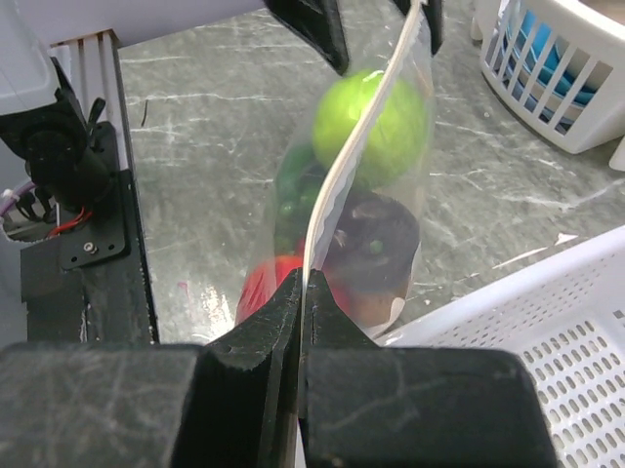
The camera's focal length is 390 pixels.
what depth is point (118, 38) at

around 23.6 inches

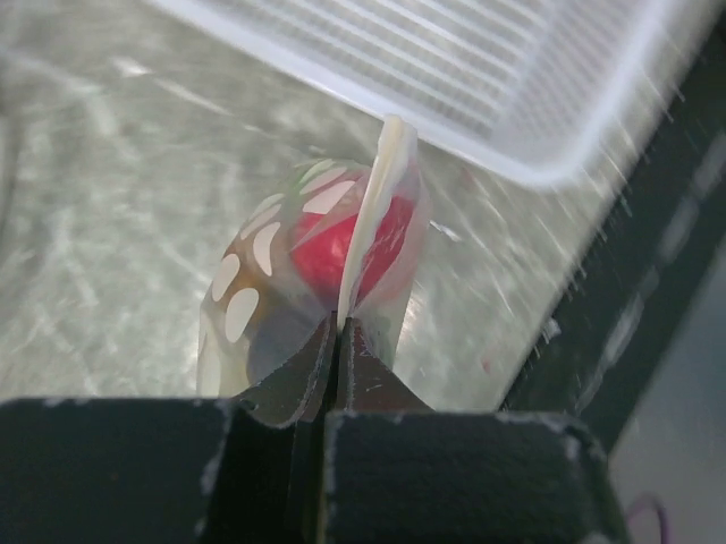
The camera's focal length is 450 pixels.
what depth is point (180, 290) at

around 14.9 inches

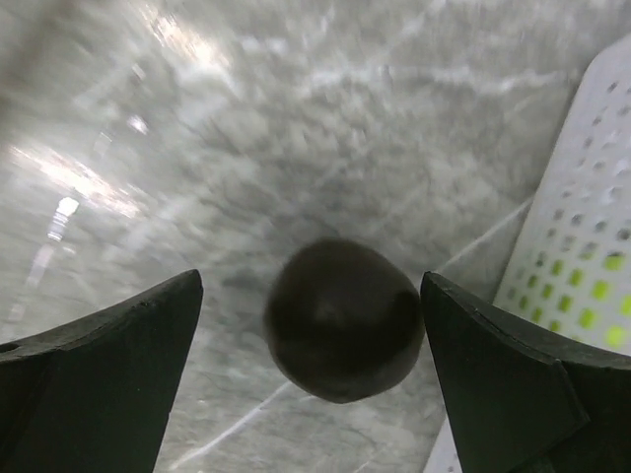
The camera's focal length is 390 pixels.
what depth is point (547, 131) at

around 7.4 inches

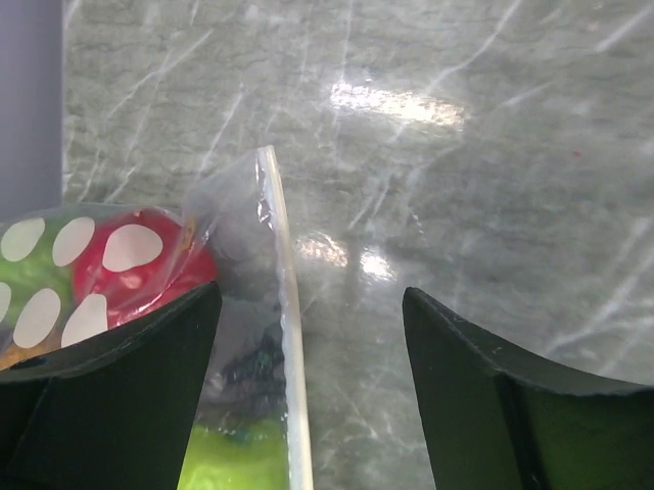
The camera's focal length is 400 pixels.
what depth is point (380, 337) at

around 9.8 inches

